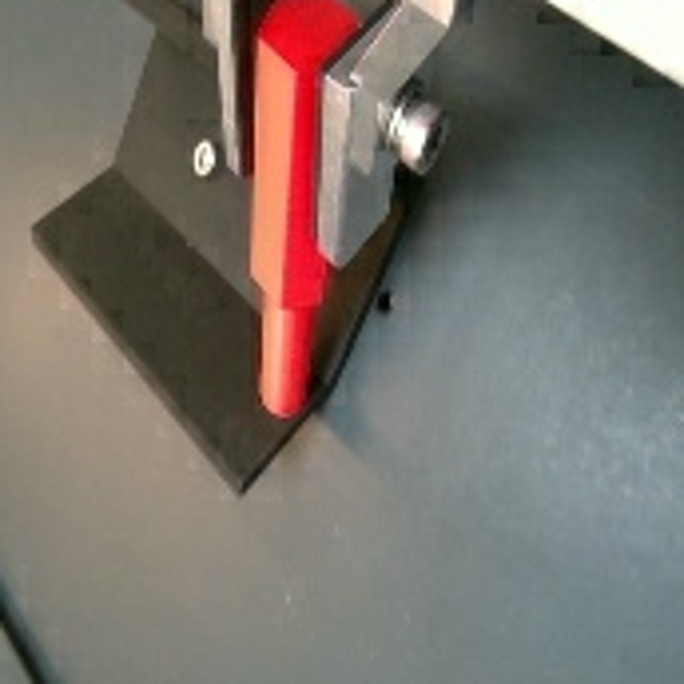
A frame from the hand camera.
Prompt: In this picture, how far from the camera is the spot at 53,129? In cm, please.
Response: 27.3 cm

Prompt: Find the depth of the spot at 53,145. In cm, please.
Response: 27.3 cm

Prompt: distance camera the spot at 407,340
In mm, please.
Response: 201 mm

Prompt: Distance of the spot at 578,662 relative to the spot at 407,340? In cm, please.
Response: 8.3 cm

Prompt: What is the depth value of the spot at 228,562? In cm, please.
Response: 23.3 cm

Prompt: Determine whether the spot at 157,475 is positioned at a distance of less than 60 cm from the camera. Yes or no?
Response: Yes

